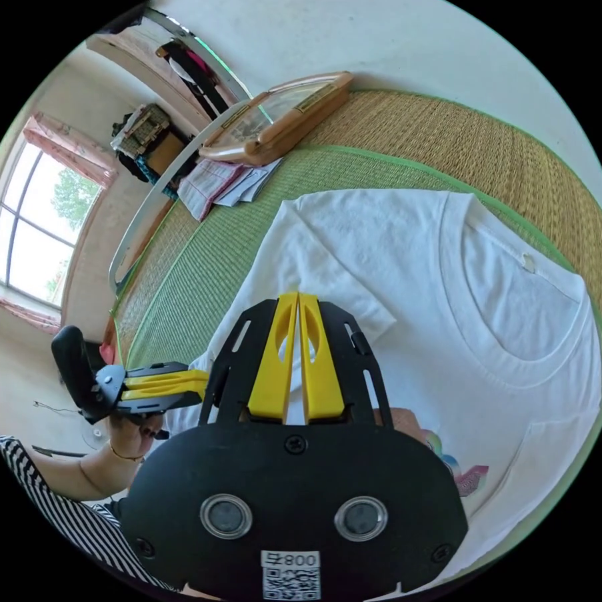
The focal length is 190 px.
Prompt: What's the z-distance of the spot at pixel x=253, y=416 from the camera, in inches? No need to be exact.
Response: Around 2 in

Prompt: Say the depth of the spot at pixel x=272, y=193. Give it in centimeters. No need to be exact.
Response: Around 30 cm

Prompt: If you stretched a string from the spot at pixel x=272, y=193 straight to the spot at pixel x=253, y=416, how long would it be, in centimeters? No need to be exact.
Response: Around 34 cm

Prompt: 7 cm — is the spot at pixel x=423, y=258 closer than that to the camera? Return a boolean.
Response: False

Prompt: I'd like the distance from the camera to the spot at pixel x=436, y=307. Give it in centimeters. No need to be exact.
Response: Around 15 cm

